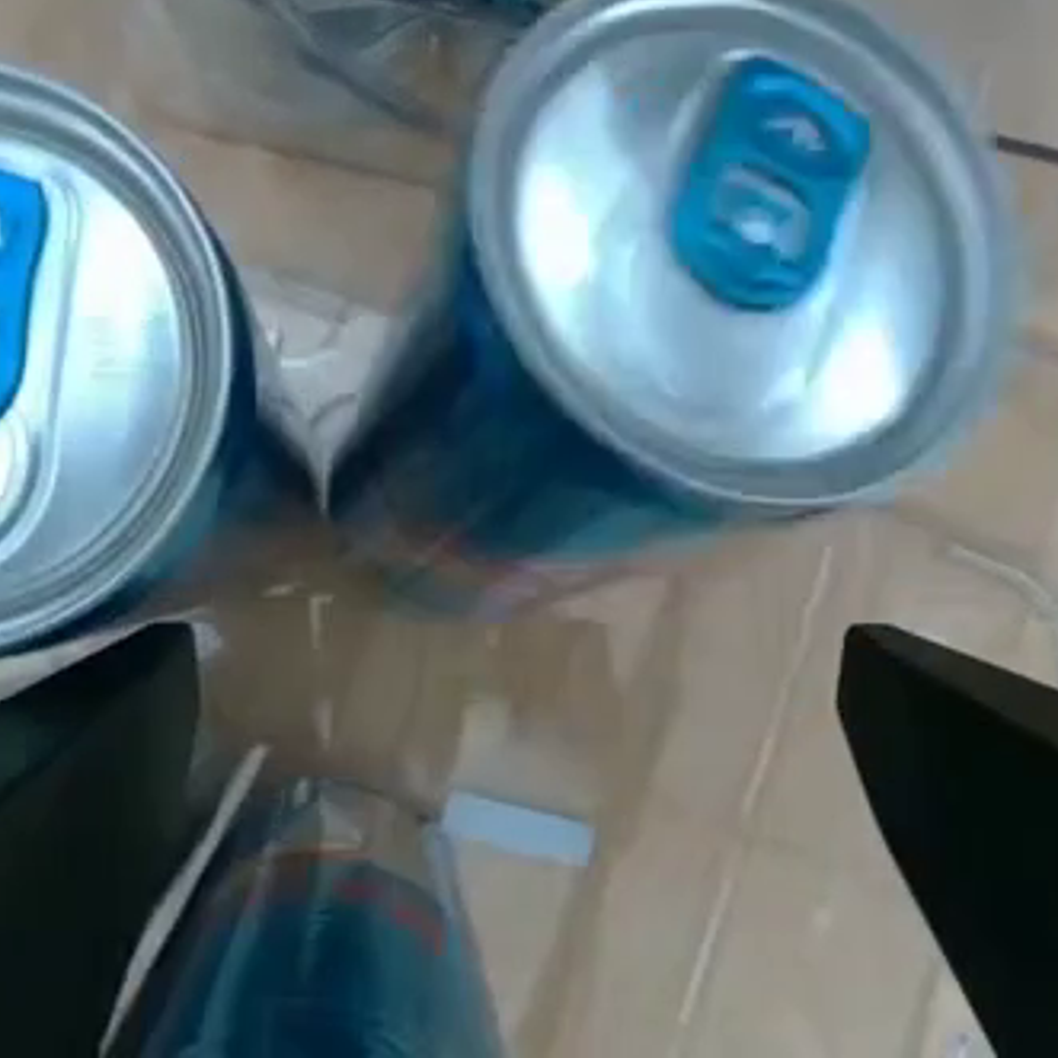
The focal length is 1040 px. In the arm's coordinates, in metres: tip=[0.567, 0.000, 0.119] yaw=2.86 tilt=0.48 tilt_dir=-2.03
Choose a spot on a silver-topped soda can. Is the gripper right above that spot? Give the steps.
Silver-topped soda can: pixel (701, 350)
Spot straight below the gripper: (444, 645)
Offset right in the picture ≈ 0.007 m
Offset up in the picture ≈ 0.026 m
Picture right, in the arm's axes = (cos(yaw), sin(yaw)) = (cos(2.86), sin(2.86)) = (-0.961, 0.278)
Picture up, in the arm's axes = (-sin(yaw), cos(yaw)) = (-0.278, -0.961)
Move = offset right × picture right + offset up × picture up = 0.007 × (-0.961, 0.278) + 0.026 × (-0.278, -0.961) = (-0.014, -0.023) m
New position = tip + move = (0.567, 0.000) + (-0.014, -0.023) = (0.553, -0.023) m
Distance to move = √((-0.014)² + (-0.023)²) = 0.027 m
Lined up (within 0.02 m)? 0.027 ≥ 0.02, so no
